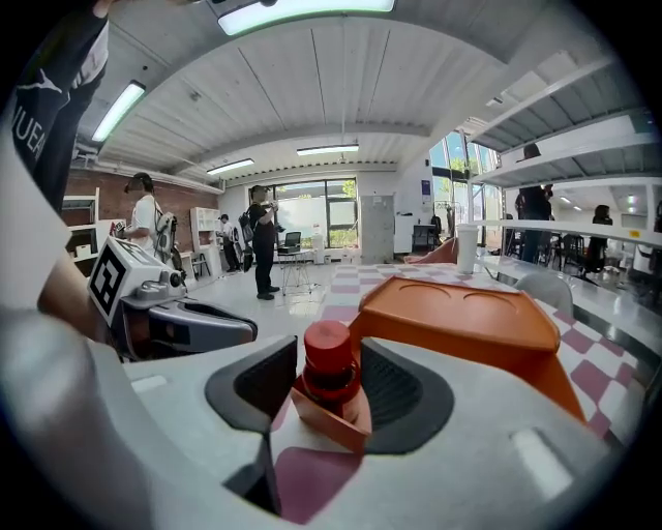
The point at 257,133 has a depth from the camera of 2.24 metres.
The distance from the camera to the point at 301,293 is 2.53 metres.
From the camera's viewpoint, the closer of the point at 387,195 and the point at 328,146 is the point at 328,146.
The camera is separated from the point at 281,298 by 2.37 metres.
